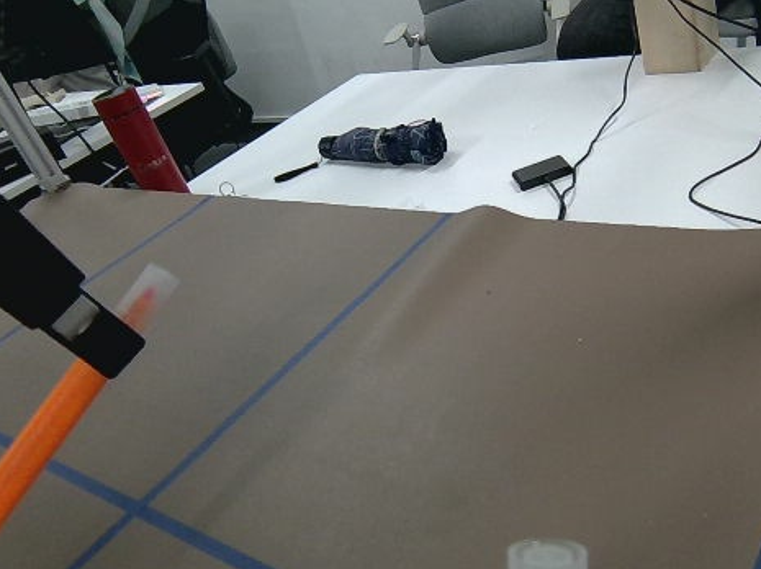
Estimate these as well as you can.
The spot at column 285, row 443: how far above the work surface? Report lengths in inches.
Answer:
Its height is 0.0 inches.
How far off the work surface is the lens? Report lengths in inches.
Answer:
The camera is at 13.4 inches.
